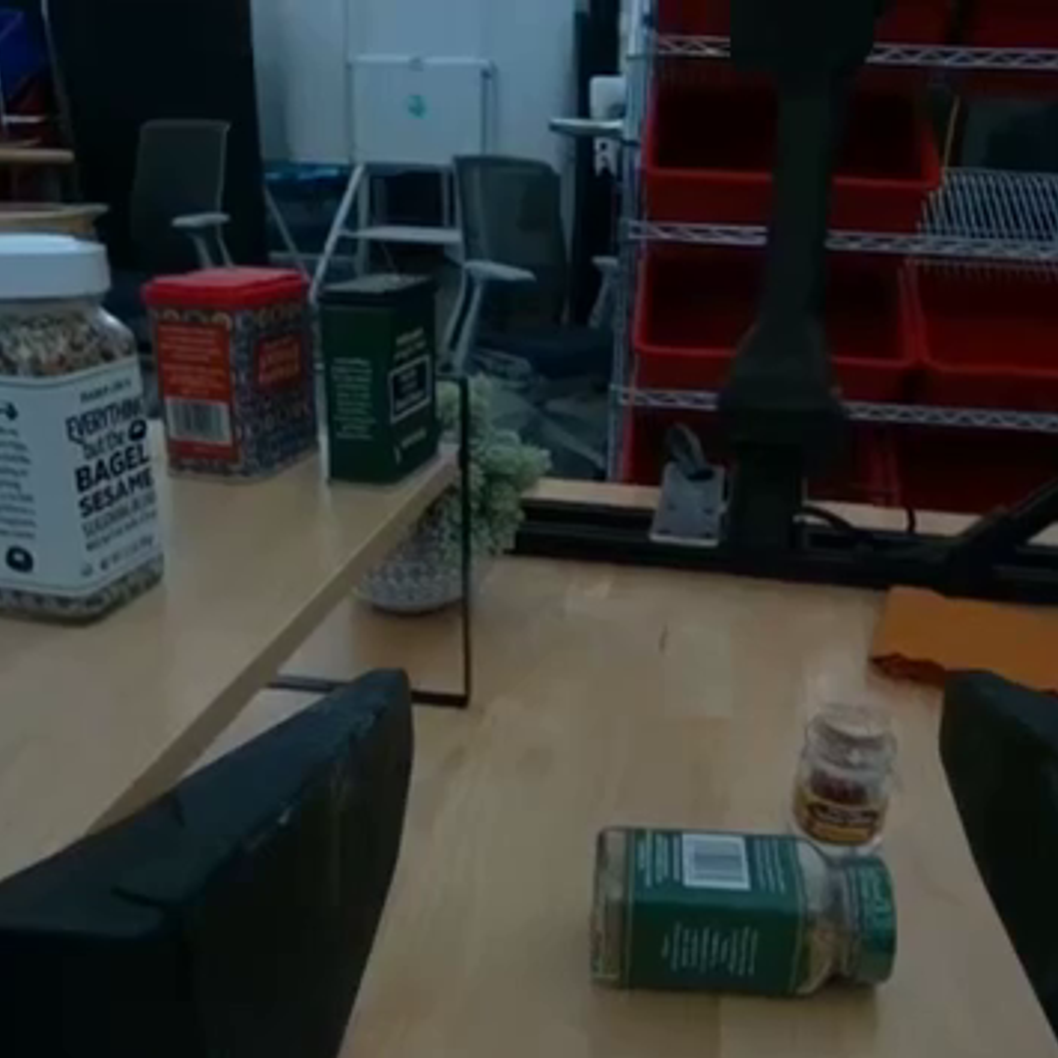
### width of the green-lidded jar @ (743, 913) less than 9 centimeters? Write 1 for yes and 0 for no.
1

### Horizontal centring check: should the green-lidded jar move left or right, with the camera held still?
left

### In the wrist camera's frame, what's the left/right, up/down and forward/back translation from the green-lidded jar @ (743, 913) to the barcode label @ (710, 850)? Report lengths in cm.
0.9 to the left, then 1.4 up, then 2.4 forward

